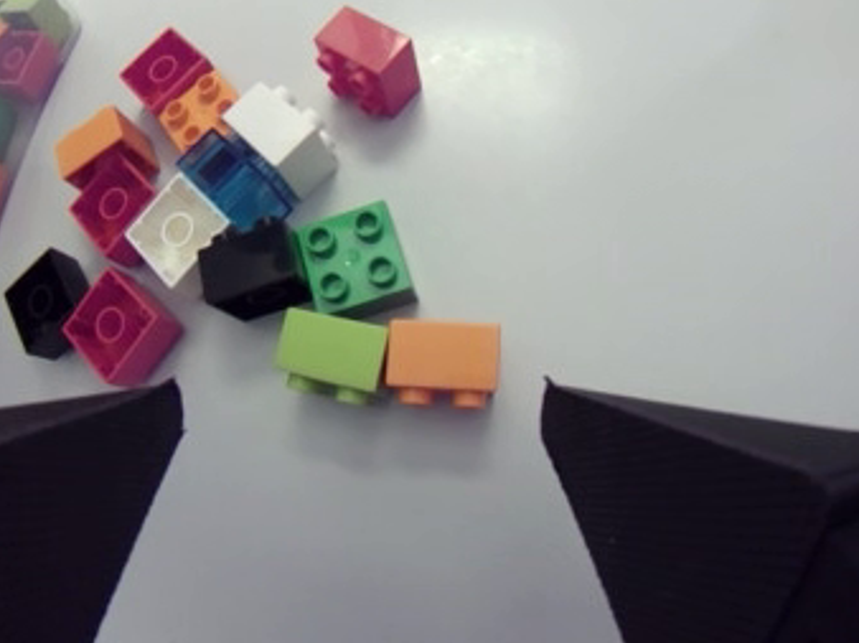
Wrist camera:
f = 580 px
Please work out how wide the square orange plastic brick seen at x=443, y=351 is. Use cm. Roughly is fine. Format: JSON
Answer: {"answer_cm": 2}
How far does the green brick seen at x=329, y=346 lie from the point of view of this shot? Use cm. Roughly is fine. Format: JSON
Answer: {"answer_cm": 16}
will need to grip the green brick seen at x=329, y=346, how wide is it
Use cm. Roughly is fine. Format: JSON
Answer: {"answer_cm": 2}
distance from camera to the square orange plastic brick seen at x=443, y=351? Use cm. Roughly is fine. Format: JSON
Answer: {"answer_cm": 16}
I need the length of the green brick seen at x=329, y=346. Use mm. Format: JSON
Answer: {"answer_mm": 31}
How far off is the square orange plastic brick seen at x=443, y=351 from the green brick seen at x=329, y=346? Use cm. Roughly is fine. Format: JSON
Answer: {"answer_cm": 3}
